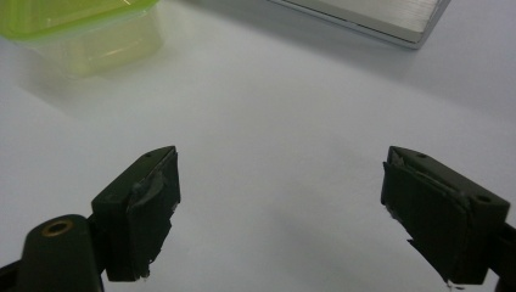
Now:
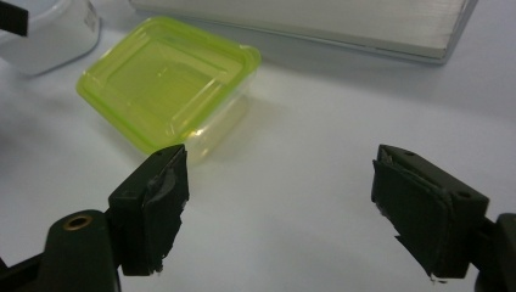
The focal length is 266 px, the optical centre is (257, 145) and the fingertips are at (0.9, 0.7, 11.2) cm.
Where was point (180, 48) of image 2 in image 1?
out of view
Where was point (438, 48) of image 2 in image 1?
[415, 31]
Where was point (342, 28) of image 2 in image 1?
out of view
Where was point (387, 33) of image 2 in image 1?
[369, 10]
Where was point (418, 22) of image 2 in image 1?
[399, 5]
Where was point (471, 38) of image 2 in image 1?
[443, 30]
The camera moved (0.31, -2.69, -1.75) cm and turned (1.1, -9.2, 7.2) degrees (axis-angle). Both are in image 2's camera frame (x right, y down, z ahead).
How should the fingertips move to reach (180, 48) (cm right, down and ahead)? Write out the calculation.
Match in image 1: out of view, so can't triangulate
Estimated depth ≈ 25.4 cm
Right of the camera = (x − centre x) × depth ÷ focal length = (180 − 257) × 25.4 ÷ 266 = -7.4 cm
Down from the camera = (y − centre y) × depth ÷ focal length = (48 − 145) × 25.4 ÷ 266 = -9.3 cm
Offset = (right, down, depth) − fingertips = (-7.4, -9.3, 25.4) − (0.9, 0.7, 11.2) = (-8.3, -10.0, 14.2) cm
Between the fingers? no
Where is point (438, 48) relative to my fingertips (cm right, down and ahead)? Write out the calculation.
Match in image 1: (415, 31)
Lens distortion: small
With the camera's turn undone = (415, 31) rotated by (-1.1, 9.2, -7.2) degrees = (460, 1)
Disparity in y = 1 − 48 = -47 px
Pixels from centre = 1 − 145 = -144 px
Depth = (focal length × move down − pixels from centre × move ahead) ÷ disparity = (266 × (-2.69) − (-144) × (-1.75)) ÷ (-47) = (-715.54 − 252) ÷ (-47) = -967.54 ÷ (-47) = 20.6 cm
Right of the camera ≈ 14.2 cm
Down from the camera ≈ -7.7 cm
Offset = (right, down, depth) − fingertips = (14.2, -7.7, 20.6) − (0.9, 0.7, 11.2) = (13.3, -8.4, 9.4) cm
Between the fingers? no
